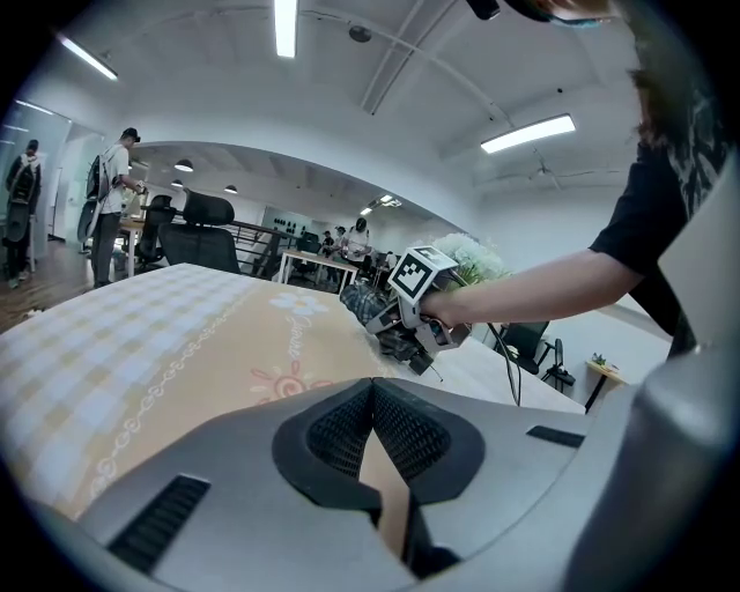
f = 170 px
So how far away from us is the umbrella seen at (368, 306) in this picture?
A: 18 cm
B: 37 cm
Answer: B: 37 cm
So which is further, the spot at pixel (417, 266) or the spot at pixel (414, 179)?
A: the spot at pixel (414, 179)
B: the spot at pixel (417, 266)
Answer: A: the spot at pixel (414, 179)
At what distance from the camera does the spot at pixel (495, 153) appear?
A: 215 cm
B: 98 cm
Answer: A: 215 cm
